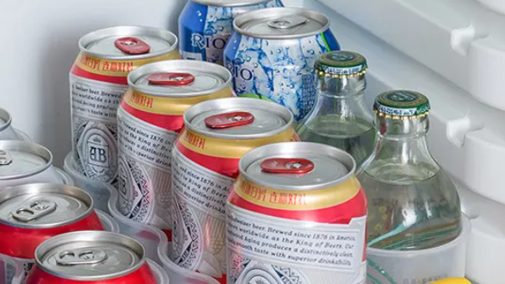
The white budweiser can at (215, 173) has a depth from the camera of 98.0 cm.
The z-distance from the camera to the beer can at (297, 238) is 92.1 cm.
